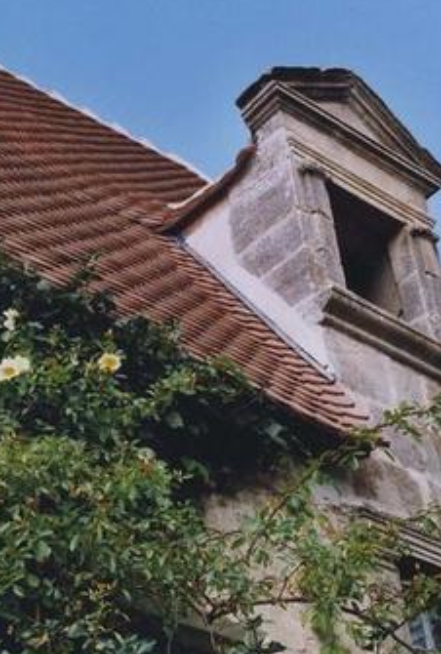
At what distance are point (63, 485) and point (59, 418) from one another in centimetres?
43

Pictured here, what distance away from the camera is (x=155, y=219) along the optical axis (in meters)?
7.12

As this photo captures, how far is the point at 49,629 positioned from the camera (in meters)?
3.38

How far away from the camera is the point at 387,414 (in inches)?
184

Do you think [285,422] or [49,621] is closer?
[49,621]

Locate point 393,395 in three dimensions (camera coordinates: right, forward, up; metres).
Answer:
(0.85, 5.69, -0.34)

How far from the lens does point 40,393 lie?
399 cm

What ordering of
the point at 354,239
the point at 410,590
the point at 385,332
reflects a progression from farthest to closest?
the point at 354,239
the point at 385,332
the point at 410,590

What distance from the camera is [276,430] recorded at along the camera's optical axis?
15.1 ft

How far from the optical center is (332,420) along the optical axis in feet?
16.0

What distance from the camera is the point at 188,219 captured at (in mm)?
6968

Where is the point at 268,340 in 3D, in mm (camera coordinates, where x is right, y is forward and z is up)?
(235, 5683, -67)

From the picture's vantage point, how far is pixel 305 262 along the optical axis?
590cm

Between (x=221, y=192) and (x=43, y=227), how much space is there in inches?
64.9

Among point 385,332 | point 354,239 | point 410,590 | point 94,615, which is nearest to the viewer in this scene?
point 94,615

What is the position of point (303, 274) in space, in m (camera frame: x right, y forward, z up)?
(0.42, 5.87, 0.27)

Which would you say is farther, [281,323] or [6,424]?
[281,323]

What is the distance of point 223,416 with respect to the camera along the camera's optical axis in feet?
14.8

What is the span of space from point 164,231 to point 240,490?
276 centimetres

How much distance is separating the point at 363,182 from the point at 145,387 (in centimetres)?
281

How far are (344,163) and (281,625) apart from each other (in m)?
3.31

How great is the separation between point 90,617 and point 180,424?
104cm

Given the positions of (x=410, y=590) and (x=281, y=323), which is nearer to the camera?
(x=410, y=590)
